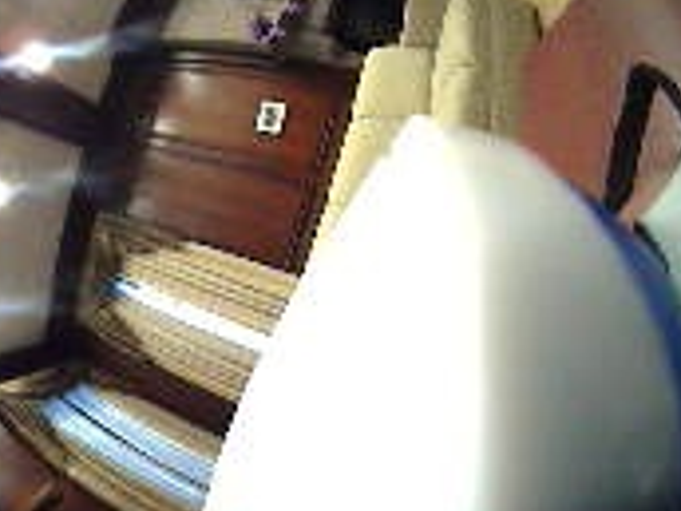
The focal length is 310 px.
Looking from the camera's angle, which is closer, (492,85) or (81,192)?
(492,85)

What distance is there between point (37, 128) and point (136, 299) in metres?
2.476

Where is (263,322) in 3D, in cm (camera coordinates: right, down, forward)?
(-80.6, 73.5, 321.2)

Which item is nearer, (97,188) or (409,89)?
(409,89)

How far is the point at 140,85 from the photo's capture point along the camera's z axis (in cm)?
305.2

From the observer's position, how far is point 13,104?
174.8 centimetres

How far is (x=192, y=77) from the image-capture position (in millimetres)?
3035

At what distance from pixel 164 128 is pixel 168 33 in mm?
1271

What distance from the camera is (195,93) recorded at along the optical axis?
3.052 meters

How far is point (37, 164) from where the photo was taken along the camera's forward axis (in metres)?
2.357

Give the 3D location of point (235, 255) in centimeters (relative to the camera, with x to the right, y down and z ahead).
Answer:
(-111.5, -0.1, 318.4)

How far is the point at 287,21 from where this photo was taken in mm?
2701

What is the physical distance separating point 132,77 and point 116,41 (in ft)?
1.957

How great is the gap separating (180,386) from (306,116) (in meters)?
3.553

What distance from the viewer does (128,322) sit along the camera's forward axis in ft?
10.791

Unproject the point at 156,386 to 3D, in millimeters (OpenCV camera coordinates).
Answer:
(-2310, 1776, 3335)

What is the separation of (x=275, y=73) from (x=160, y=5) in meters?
2.005

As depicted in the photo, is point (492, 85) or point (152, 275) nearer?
point (492, 85)

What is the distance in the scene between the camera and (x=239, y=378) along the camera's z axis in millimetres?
3272

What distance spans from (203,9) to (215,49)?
0.650m

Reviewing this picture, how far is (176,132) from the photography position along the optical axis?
3102 mm
